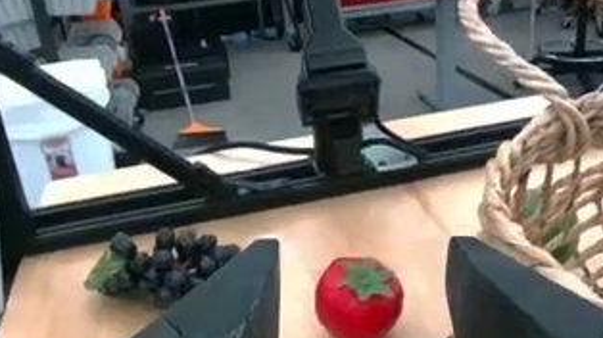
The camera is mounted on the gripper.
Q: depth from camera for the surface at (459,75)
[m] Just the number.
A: 3.43
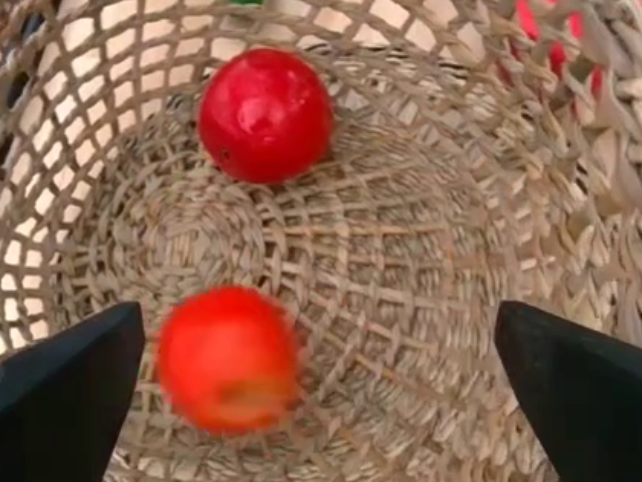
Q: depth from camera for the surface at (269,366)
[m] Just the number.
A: 0.23
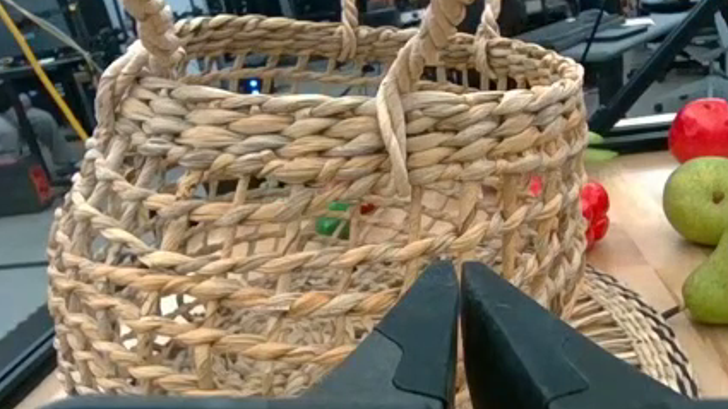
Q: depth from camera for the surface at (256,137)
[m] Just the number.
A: 0.19
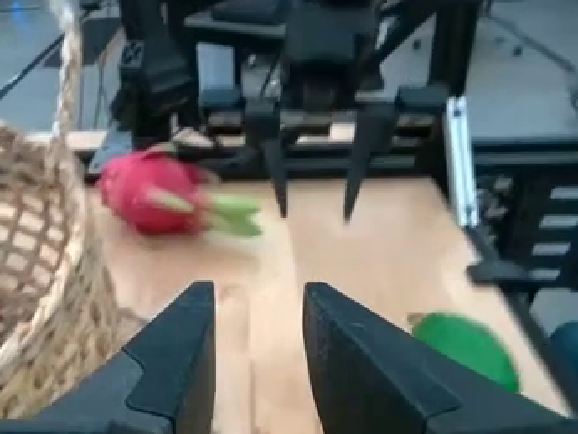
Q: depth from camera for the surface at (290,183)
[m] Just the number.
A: 0.71
